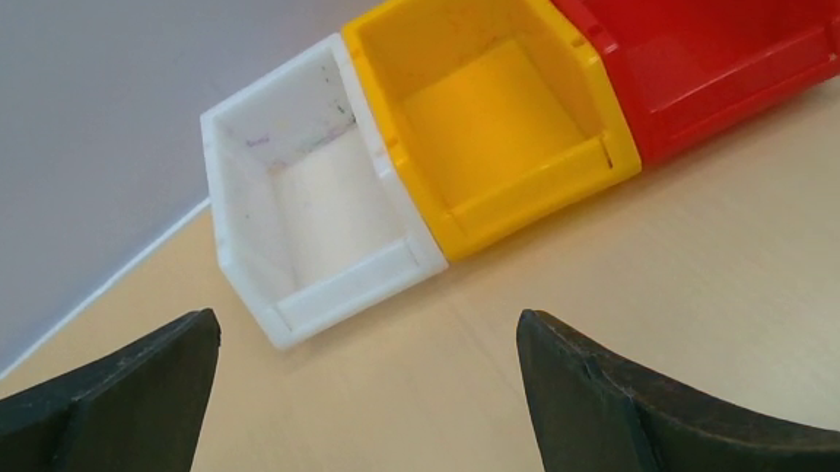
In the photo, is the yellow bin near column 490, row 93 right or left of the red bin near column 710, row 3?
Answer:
left
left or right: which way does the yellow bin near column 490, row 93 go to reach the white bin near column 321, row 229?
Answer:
left
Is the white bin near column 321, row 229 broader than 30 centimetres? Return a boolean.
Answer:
false
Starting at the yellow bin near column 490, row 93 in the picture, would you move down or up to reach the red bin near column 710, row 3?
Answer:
up
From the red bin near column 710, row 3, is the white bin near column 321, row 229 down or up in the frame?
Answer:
down
